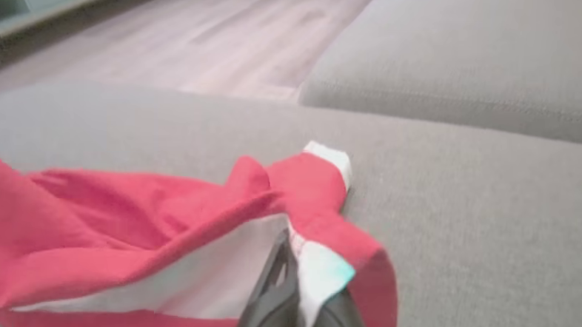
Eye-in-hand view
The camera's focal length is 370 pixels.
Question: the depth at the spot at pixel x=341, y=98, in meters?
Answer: 0.581 meters from the camera.

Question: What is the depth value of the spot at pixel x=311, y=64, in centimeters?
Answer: That's 150.1 centimeters.

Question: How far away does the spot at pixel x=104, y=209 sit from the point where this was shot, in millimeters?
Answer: About 262 millimeters.

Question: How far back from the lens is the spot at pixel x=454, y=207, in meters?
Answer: Its depth is about 0.275 meters.

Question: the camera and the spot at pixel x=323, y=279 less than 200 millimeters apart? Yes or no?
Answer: yes

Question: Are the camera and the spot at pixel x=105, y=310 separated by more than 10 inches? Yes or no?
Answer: no

